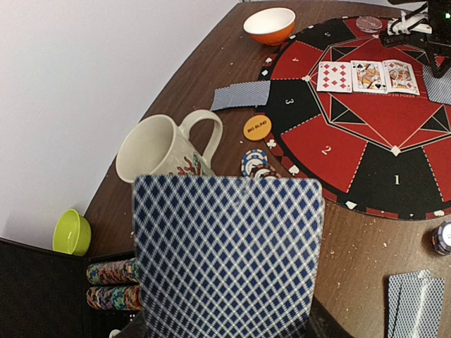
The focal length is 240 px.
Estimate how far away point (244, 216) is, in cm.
6.5
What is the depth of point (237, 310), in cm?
6.6
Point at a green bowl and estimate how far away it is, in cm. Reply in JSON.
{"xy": [72, 230], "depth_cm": 43.6}
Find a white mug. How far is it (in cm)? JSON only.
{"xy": [157, 148], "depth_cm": 31.1}
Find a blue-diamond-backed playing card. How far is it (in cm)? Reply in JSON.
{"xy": [227, 246], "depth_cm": 6.5}
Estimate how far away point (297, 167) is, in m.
0.33
